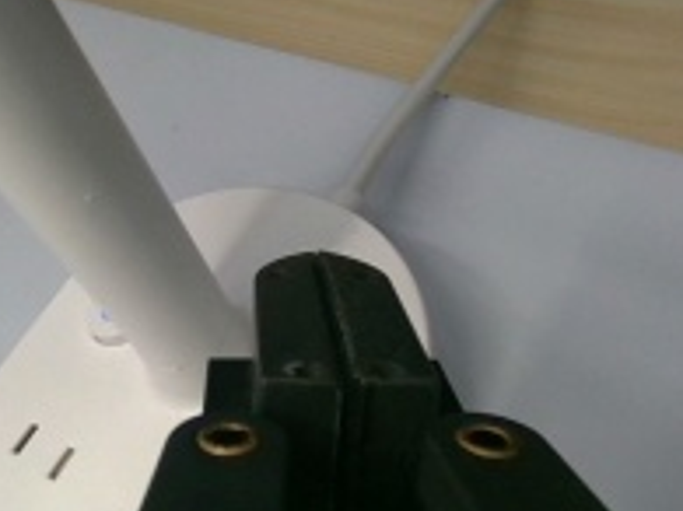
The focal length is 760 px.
Camera-wise, the spot at (330, 428) or the spot at (467, 393), which is closer? spot at (330, 428)
How far off is the spot at (656, 481) from whoever took this picture (cm)? Just the number. 17.0
Depth check: which is nearer the camera, the spot at (211, 204) or the spot at (236, 78)? spot at (211, 204)
What's the z-distance of the spot at (492, 194) from the camera (cm)? Just the number. 22.0
What's the depth to the spot at (401, 68) (cm)? Just the number. 28.4
What's the as-the-crow-flies distance from the spot at (211, 204) to the spot at (401, 68) (cm)? Just the number. 11.7
